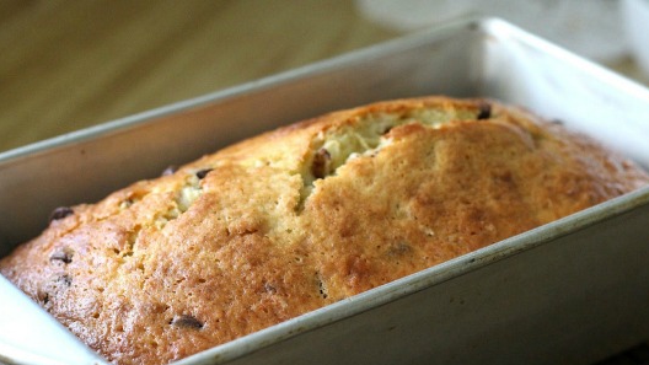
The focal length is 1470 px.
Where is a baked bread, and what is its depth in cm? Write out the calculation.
Position in the image: (306, 220)
Edge pixels: (31, 294), (636, 166)
Size in the image = √((636 − 31)² + (294 − 166)²) = 618 px
Actual size ≈ 19.0 cm
Distance = focal length × actual size / size in the image = 1470 × 19.0 / 618 = 45.2 cm
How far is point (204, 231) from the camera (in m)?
0.439
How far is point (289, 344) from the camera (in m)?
0.383
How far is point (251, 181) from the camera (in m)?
0.461
